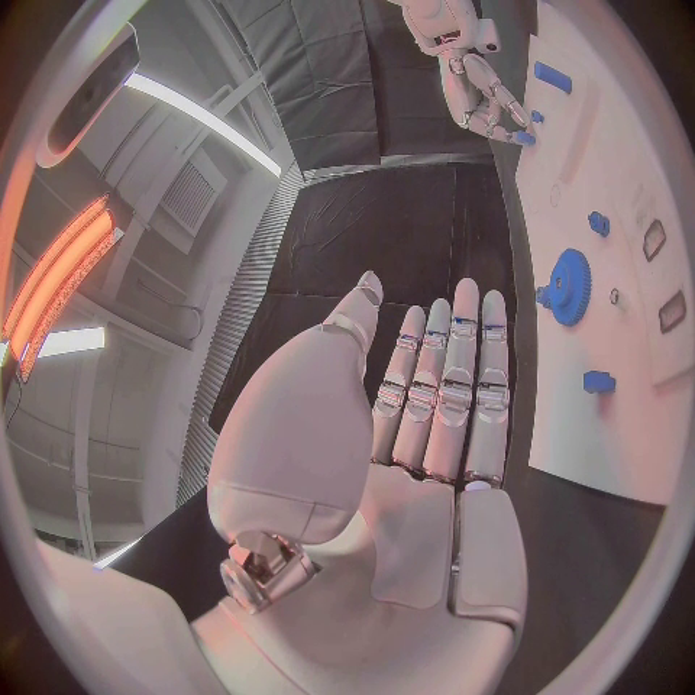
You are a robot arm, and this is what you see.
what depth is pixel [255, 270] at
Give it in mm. 1237
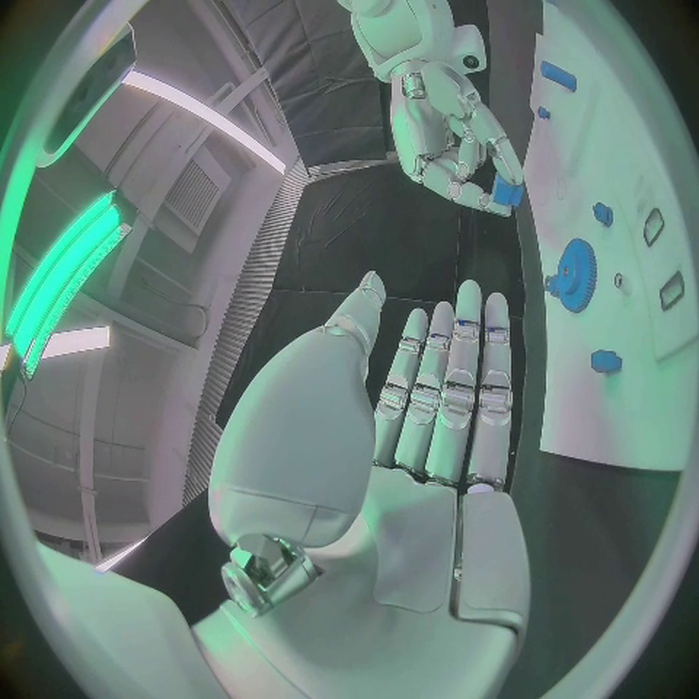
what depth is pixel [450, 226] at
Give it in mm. 726
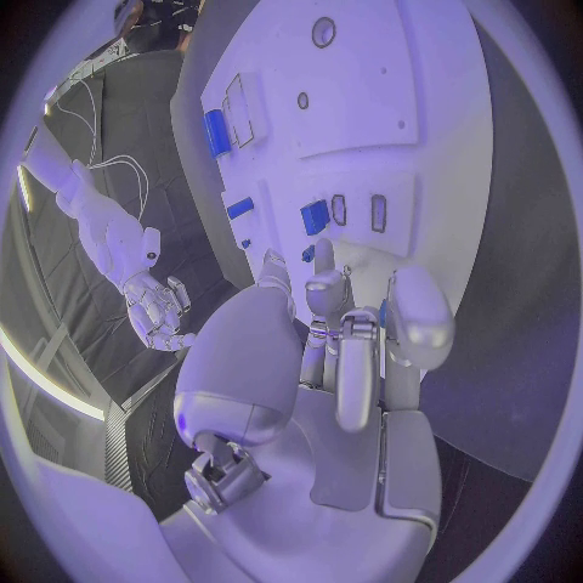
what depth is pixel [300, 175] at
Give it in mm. 153
